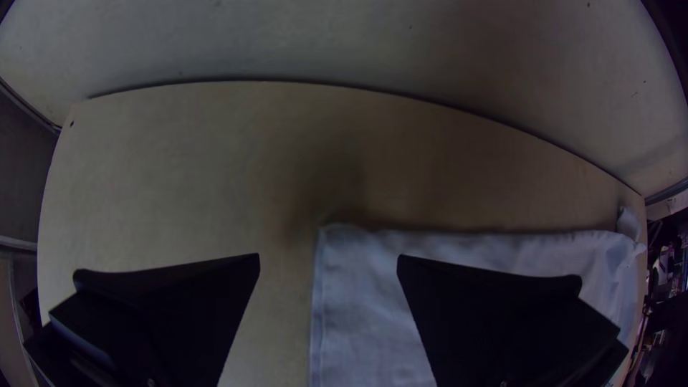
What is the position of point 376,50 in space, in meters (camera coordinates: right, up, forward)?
(0.033, 0.101, 0.148)

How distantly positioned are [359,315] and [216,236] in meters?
0.095

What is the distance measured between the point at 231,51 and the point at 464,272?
194mm

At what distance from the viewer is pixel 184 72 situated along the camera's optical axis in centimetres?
16.6

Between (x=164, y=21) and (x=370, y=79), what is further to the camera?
(x=370, y=79)

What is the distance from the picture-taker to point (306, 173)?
148 mm

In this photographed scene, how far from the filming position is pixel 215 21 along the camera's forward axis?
0.400ft

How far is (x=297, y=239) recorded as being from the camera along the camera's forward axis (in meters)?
0.138

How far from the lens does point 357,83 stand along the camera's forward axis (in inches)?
7.22

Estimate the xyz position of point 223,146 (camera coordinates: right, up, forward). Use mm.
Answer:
(-68, 32, 147)

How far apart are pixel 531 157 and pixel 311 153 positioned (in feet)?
0.683

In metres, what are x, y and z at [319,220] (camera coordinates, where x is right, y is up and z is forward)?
(-0.005, -0.014, 0.142)

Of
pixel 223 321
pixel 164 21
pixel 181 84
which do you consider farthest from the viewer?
pixel 181 84

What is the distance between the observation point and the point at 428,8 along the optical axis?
106 millimetres

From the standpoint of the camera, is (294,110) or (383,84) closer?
(294,110)

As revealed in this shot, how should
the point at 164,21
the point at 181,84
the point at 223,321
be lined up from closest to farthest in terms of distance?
the point at 223,321 → the point at 164,21 → the point at 181,84

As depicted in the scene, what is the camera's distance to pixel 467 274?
0.209ft

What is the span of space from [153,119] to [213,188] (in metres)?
0.085

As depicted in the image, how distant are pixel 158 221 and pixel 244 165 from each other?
6.9cm

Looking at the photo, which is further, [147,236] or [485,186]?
[485,186]

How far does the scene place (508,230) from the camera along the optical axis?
15.5cm

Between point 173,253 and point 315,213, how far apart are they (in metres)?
0.093

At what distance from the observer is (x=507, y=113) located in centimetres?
18.0
